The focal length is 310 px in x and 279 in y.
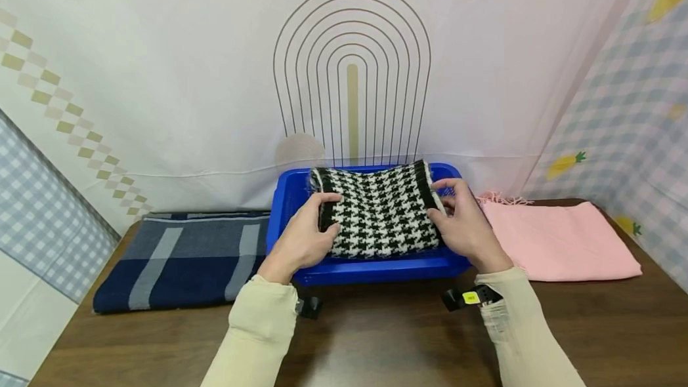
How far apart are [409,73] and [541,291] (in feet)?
1.477

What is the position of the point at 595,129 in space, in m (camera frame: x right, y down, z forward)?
(0.459, -0.130, 0.563)

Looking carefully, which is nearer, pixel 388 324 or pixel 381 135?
pixel 388 324

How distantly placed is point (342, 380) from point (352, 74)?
49.6 cm

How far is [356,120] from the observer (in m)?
0.560

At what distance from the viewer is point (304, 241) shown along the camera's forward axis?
0.378 meters

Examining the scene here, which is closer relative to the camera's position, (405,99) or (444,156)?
(405,99)

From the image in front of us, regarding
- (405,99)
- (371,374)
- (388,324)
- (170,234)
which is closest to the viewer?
(371,374)

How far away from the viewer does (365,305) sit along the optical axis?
0.499 metres

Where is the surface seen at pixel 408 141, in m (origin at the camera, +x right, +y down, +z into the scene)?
(0.122, -0.109, 0.594)

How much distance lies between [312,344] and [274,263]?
0.609 feet

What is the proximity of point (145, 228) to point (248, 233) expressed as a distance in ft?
0.665

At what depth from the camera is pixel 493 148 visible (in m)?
0.588

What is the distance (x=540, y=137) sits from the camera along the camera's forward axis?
0.572 meters

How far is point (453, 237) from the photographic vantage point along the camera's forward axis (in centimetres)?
39.3

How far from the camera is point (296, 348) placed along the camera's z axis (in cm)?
44.7

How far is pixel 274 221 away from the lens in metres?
0.513

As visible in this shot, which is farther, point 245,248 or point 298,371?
point 245,248

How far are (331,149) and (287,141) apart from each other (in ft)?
0.272

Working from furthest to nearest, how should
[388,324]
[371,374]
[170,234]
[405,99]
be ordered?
[170,234] → [405,99] → [388,324] → [371,374]

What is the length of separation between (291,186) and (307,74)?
0.715ft

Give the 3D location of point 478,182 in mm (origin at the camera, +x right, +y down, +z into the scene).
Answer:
(282, -25, 651)

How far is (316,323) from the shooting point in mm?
475
